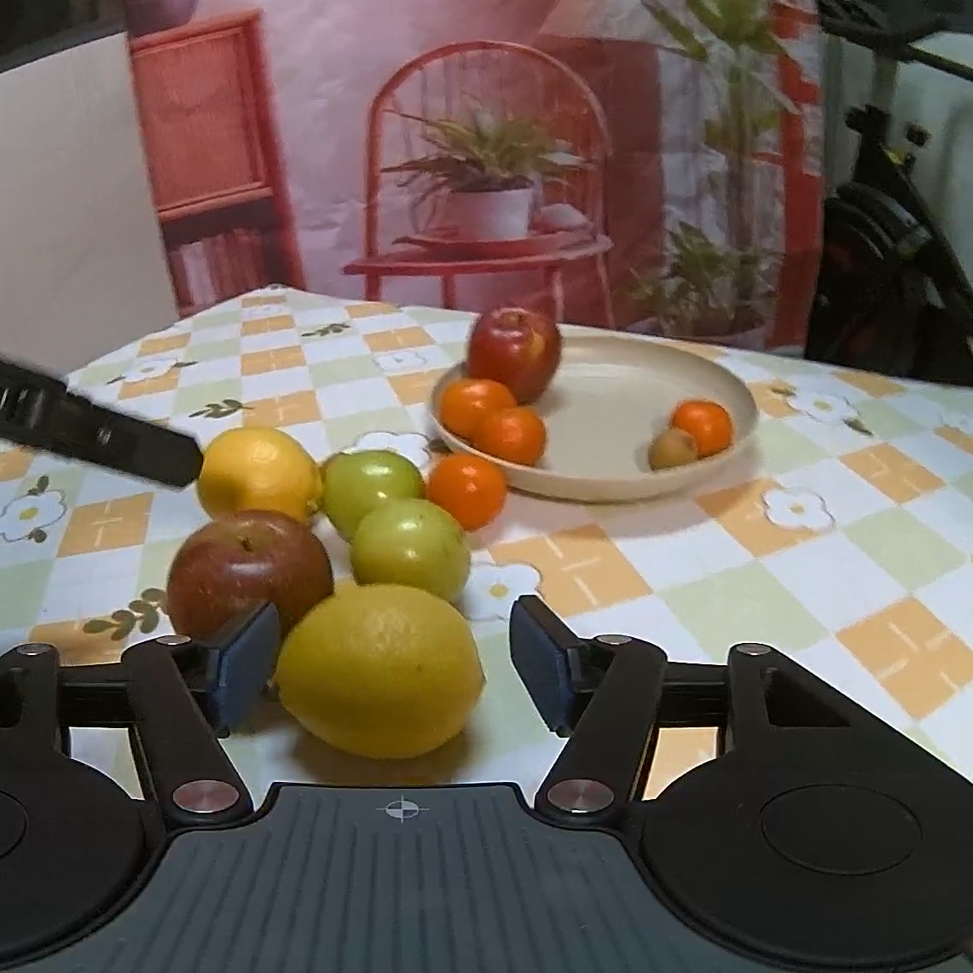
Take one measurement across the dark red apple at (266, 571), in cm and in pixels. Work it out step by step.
Real size ≈ 5.9 cm
Opposite edges: (168, 576), (331, 568)
Apparent size = √((331 − 168)² + (576 − 568)²) = 163 px
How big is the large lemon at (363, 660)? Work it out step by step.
Real size ≈ 5.8 cm
Opposite edges: (295, 626), (469, 713)
Apparent size = √((469 − 295)² + (713 − 626)²) = 195 px
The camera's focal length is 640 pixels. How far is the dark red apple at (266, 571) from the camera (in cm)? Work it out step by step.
Distance from the camera = focal length × real size ÷ apparent size = 640 × 5.9 ÷ 163 = 23.2 cm
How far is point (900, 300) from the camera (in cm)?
93.5
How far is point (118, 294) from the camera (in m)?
1.239
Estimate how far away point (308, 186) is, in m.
0.914
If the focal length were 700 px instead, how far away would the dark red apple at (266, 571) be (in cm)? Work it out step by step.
Distance from the camera = focal length × real size ÷ apparent size = 700 × 5.9 ÷ 163 = 25.3 cm
